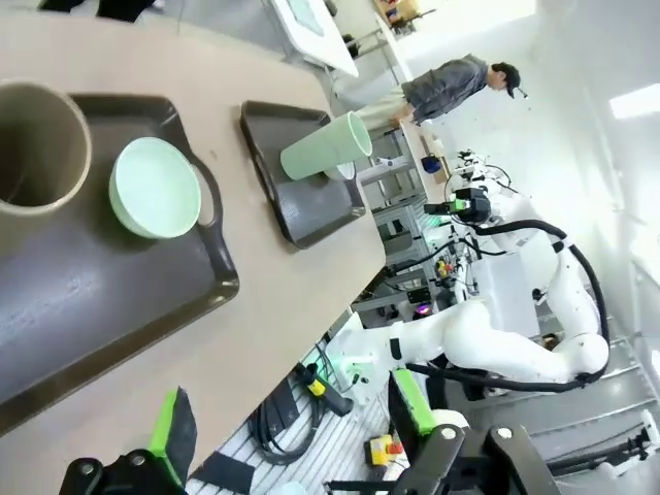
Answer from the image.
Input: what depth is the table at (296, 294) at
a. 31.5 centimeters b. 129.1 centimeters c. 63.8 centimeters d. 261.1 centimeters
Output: c. 63.8 centimeters
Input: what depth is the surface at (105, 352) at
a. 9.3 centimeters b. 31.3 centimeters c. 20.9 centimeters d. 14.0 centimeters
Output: b. 31.3 centimeters
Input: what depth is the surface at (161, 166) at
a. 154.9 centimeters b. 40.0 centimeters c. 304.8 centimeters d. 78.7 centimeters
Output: b. 40.0 centimeters
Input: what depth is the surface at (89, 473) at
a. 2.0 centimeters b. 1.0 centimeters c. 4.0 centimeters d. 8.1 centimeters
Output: d. 8.1 centimeters
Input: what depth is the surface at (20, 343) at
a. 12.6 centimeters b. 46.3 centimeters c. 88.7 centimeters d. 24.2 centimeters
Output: d. 24.2 centimeters
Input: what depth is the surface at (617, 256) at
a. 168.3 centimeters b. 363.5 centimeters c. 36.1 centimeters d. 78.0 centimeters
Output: b. 363.5 centimeters
